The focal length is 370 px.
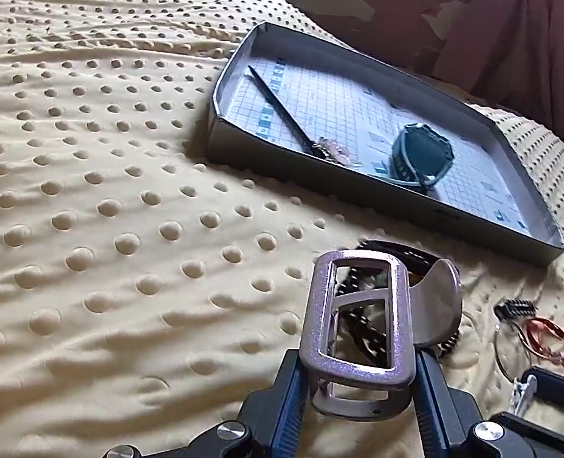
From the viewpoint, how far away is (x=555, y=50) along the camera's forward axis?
845 mm

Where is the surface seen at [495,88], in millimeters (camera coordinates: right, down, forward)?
(654, -472, 995)

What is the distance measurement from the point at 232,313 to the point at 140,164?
0.311 ft

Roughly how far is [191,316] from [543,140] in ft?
2.111

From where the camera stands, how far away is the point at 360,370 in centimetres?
10.1

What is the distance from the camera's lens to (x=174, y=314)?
132mm

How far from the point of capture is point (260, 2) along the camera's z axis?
512mm

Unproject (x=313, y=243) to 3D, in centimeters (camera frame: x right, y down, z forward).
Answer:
(1.7, 0.8, 20.0)

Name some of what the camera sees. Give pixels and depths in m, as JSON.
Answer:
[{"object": "dark hair stick", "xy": [281, 108], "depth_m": 0.322}, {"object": "yellow dotted bedspread", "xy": [50, 221], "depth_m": 0.135}]

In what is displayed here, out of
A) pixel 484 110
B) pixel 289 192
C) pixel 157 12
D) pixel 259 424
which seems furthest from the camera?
pixel 484 110

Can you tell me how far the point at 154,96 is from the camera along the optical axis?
26.2 centimetres

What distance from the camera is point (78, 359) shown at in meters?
0.103

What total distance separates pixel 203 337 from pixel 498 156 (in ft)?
1.504

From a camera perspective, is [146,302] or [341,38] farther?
[341,38]

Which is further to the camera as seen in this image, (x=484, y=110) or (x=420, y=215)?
(x=484, y=110)

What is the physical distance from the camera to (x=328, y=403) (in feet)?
0.360

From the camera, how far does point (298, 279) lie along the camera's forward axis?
6.86 inches

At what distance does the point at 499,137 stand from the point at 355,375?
1.538 ft
